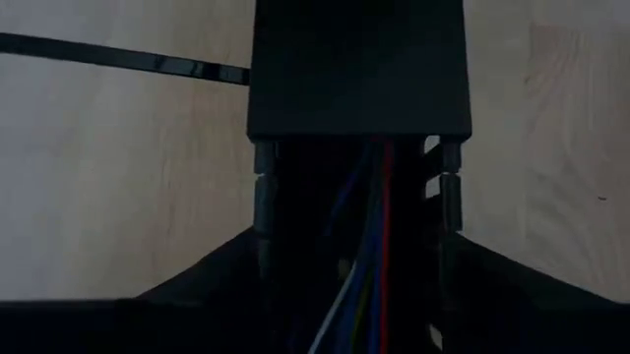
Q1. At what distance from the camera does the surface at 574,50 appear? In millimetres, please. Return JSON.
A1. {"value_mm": 123}

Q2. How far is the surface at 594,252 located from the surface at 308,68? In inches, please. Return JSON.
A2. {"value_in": 4.6}

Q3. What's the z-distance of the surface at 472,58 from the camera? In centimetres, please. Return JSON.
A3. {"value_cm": 12.4}

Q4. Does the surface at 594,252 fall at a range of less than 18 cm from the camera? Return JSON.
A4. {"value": true}

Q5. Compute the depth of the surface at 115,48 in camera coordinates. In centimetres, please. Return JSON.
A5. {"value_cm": 13.2}

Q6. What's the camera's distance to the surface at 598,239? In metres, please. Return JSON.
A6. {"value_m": 0.110}

